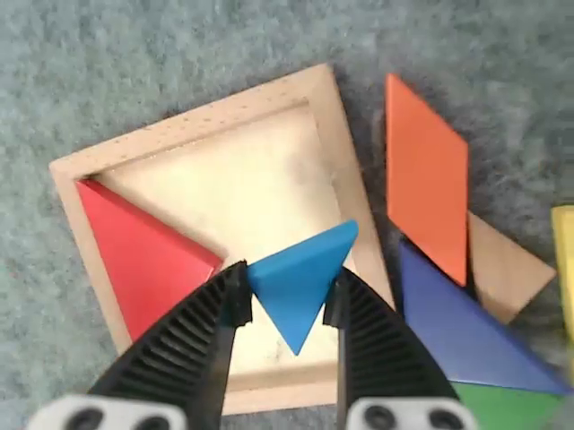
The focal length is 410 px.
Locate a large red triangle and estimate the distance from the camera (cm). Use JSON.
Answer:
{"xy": [143, 250], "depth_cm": 17.2}

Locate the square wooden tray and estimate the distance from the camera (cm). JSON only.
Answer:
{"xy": [193, 130], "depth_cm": 15.7}

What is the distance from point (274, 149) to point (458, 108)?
65 millimetres

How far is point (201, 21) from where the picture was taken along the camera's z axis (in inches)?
6.21

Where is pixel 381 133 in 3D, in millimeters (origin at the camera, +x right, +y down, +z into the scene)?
(35, -28, 146)

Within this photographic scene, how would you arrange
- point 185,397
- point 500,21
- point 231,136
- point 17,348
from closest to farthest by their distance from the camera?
point 185,397, point 500,21, point 231,136, point 17,348

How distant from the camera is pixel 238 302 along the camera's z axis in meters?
0.109

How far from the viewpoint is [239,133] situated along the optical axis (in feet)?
0.511

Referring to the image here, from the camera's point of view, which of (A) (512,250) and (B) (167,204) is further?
(B) (167,204)

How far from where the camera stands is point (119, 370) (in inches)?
3.28

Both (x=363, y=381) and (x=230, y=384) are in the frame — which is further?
(x=230, y=384)

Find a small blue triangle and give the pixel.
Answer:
(300,279)

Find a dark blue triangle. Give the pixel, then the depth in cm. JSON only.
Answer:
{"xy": [457, 322], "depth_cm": 13.8}

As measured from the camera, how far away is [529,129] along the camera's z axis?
13.2 cm

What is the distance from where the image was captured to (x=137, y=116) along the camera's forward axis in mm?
174

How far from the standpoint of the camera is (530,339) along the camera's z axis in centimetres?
14.5

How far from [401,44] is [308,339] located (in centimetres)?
11.7

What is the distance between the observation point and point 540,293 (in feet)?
0.463

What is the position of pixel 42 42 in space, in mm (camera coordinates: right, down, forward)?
(-107, -75, 182)

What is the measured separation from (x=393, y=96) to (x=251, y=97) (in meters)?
0.049

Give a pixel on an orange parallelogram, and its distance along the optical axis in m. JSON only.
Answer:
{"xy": [426, 175], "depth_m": 0.137}
